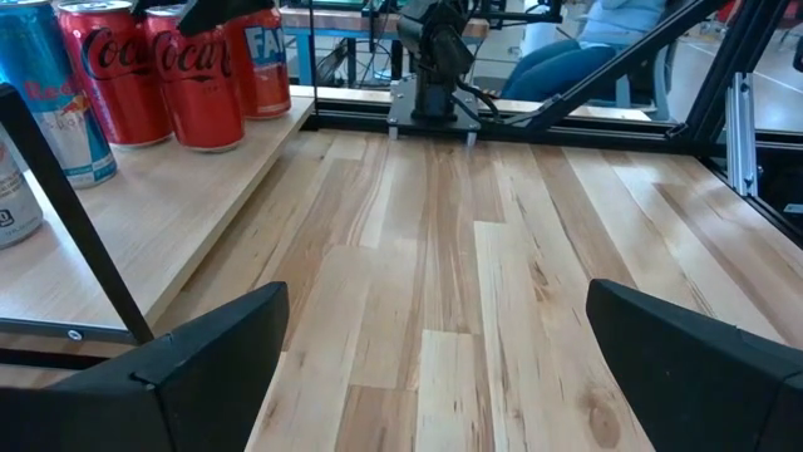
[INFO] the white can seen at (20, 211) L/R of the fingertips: Left
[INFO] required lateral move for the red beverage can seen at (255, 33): Left
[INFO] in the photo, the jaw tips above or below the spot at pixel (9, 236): Below
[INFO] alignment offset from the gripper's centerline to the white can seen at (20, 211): 26.9 cm left, 2.6 cm down
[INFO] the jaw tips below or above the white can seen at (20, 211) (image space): Below
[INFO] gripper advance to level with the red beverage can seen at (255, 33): 36.3 cm
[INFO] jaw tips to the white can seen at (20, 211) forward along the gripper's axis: 16.2 cm
